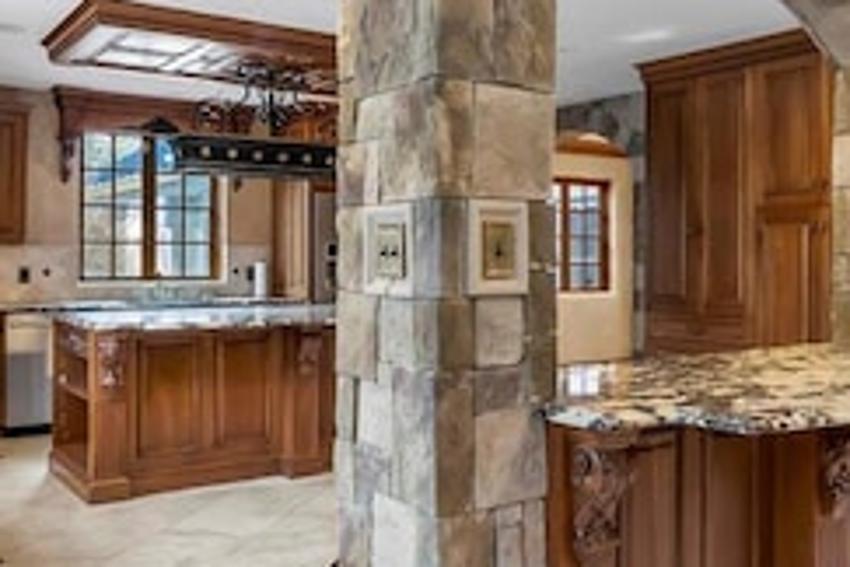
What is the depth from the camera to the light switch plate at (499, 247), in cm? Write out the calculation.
Edge pixels: (500, 200), (499, 295)
True size across the line of sight ≈ 20.2 cm
Apparent size = √((500 - 499)² + (295 - 200)²) = 95 px
Focal length ≈ 940 px
Distance = focal length · true size / apparent size = 940 · 20.2 / 95 = 199.9 cm
